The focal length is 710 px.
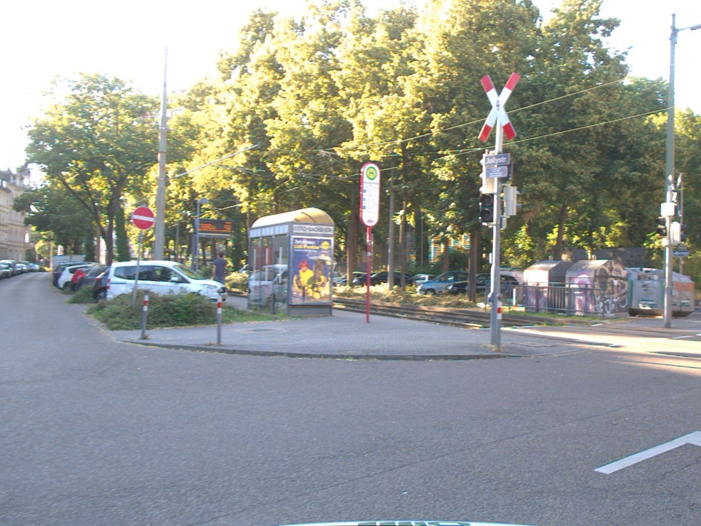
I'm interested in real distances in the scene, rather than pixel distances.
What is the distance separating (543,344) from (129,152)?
29.9 metres

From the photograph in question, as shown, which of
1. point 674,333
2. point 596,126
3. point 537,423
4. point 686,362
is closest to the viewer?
point 537,423

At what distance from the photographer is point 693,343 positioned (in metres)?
14.5

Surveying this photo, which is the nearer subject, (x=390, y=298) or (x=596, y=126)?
(x=596, y=126)

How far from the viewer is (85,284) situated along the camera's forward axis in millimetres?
30960

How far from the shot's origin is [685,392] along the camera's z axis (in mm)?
8545

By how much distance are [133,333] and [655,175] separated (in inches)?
992

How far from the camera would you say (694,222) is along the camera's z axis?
149 feet

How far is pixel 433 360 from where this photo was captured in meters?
11.7

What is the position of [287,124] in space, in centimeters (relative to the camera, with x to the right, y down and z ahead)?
(-390, -818, 4385)

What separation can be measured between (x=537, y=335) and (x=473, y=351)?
411cm

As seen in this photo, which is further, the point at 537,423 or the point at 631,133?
the point at 631,133

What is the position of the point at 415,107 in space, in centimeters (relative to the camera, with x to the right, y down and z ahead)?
(260, -598, 2842)

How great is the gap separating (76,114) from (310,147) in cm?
1240

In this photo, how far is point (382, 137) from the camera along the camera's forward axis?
28.6 meters

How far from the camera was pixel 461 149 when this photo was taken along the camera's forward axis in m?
28.2

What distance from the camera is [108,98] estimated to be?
38201 millimetres

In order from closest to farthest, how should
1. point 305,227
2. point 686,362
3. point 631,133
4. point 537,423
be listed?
1. point 537,423
2. point 686,362
3. point 305,227
4. point 631,133

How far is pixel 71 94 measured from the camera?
40.0m

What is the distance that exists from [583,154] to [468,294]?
736 centimetres

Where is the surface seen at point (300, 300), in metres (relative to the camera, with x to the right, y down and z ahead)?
(-1.41, 1.00, 20.03)

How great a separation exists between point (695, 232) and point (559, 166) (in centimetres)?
2324

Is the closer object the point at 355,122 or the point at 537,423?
the point at 537,423
